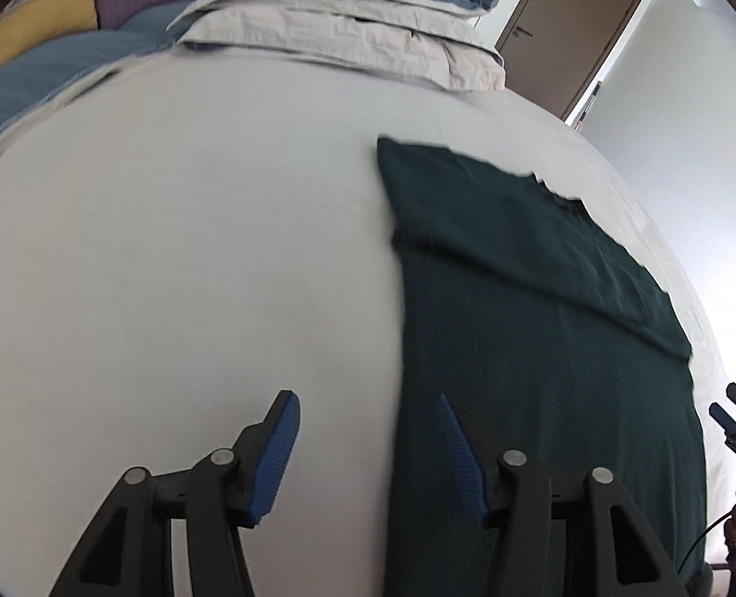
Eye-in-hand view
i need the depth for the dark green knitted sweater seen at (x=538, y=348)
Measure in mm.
Roughly 187mm
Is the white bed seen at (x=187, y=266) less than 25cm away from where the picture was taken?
Yep
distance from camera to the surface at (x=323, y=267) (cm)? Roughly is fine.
Roughly 20cm
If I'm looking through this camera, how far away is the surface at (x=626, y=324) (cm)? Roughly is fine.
Roughly 25cm
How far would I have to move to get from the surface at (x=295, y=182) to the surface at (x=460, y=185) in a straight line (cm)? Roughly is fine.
Roughly 15cm
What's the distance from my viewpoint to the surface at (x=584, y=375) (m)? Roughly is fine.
Roughly 0.19m
